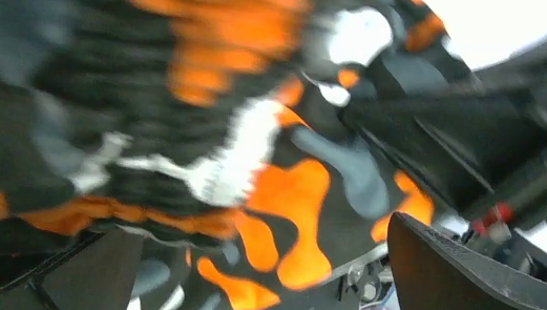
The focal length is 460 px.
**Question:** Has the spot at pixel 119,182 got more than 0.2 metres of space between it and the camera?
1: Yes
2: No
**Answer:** 2

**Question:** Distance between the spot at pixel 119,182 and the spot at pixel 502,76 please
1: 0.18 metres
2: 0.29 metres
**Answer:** 1

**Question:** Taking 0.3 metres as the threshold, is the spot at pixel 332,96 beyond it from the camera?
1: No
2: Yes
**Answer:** 1

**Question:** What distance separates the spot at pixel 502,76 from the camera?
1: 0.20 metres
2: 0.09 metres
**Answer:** 1

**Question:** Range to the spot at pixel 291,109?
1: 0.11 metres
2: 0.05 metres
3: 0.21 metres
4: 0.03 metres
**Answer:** 3

